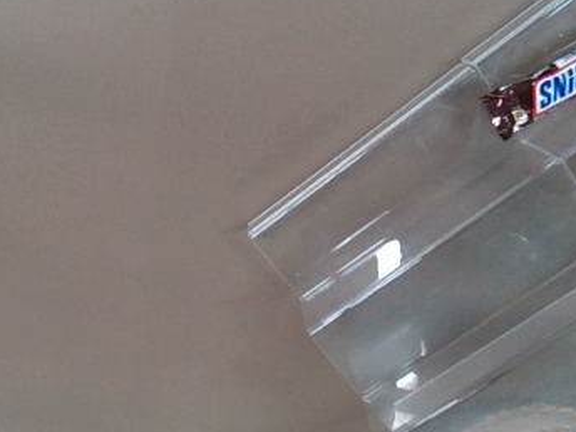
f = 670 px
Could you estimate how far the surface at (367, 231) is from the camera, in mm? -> 601 millimeters
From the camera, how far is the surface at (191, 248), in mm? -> 604 millimeters
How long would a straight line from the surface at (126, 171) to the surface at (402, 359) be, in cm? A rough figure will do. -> 31 centimeters
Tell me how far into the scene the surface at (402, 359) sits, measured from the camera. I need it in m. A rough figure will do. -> 0.64 meters
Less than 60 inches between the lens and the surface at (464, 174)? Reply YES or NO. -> YES
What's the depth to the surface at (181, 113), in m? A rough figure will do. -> 0.57 meters
